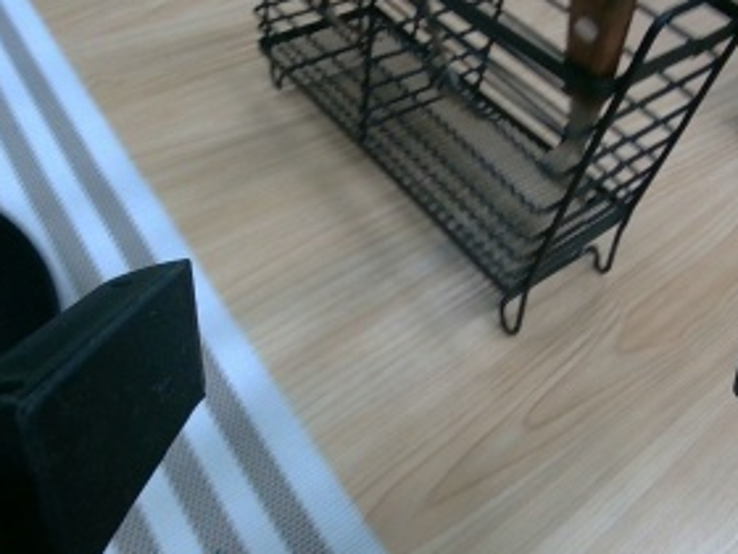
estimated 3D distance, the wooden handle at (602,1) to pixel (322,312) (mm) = 168
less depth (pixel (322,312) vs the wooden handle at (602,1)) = wooden handle at (602,1)
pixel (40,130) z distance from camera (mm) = 305
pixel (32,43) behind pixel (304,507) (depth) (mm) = 141
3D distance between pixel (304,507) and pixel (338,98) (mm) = 226
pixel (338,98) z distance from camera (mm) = 334
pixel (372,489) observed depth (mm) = 210
